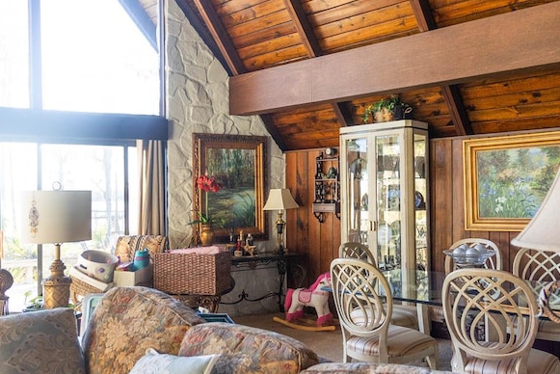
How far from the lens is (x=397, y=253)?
547 cm

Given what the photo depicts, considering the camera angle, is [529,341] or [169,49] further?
[169,49]

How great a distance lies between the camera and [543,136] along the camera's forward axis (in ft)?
15.7

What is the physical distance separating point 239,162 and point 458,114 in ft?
8.57

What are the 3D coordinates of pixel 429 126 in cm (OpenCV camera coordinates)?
(144, -58, 556)

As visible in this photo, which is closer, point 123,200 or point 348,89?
point 348,89

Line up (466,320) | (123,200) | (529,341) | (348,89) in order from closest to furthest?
1. (529,341)
2. (466,320)
3. (348,89)
4. (123,200)

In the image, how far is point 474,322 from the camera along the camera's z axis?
10.1ft

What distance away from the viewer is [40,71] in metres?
5.61

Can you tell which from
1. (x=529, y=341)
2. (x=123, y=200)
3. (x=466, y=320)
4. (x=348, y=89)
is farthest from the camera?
(x=123, y=200)

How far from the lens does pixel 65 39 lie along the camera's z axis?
228 inches

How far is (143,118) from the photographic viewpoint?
6.07m

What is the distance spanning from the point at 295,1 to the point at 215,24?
120cm

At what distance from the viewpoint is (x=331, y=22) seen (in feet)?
17.2

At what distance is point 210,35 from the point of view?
254 inches

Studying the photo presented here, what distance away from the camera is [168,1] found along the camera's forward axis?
20.6 ft

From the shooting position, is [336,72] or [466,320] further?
[336,72]

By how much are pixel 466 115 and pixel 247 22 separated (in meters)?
2.38

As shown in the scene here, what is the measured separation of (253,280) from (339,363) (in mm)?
4911

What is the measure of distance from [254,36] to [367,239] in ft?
7.79

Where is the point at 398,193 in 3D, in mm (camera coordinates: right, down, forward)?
(1124, 59, 5474)

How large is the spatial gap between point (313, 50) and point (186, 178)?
2000mm

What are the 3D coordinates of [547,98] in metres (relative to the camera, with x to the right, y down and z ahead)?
(2.13, -0.70, 4.59)
